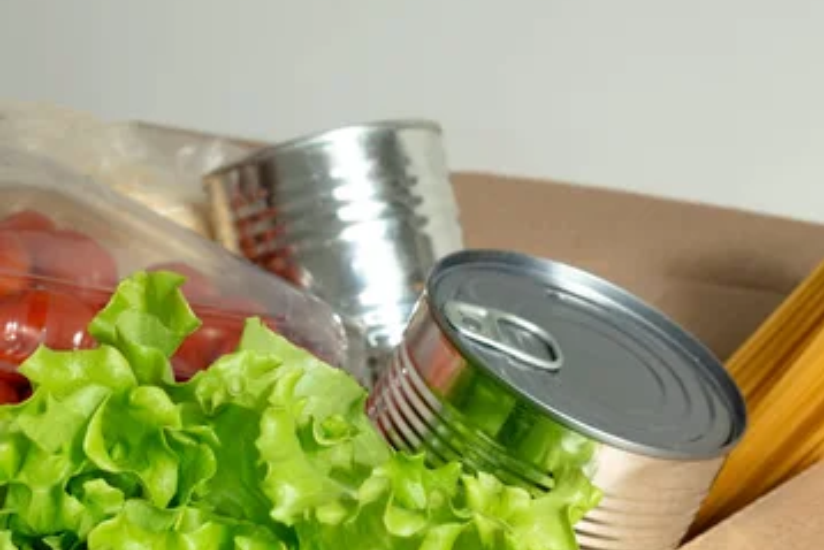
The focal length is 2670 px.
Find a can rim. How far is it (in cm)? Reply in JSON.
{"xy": [643, 309], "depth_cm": 83.0}
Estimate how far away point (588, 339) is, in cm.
81.2
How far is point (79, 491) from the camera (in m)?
0.681
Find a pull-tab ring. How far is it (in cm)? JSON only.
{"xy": [505, 334], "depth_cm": 78.2}
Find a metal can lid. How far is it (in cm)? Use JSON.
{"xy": [588, 353], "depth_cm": 80.3}
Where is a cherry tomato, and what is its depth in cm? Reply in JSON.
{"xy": [72, 258], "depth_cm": 82.6}
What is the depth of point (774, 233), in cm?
102.1
